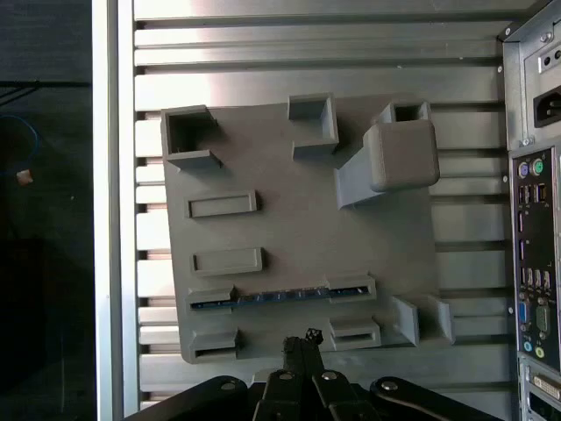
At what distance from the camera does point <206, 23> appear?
29.8 centimetres.

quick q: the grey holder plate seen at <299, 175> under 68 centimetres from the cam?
Yes.

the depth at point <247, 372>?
28.9 centimetres.

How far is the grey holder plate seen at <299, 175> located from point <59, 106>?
119.1 centimetres.

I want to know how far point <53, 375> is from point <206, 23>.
125.1 centimetres.

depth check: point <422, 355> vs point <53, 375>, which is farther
Point <53, 375>.

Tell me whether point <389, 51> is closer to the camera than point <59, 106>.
Yes.

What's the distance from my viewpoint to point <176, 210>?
28.7 centimetres.

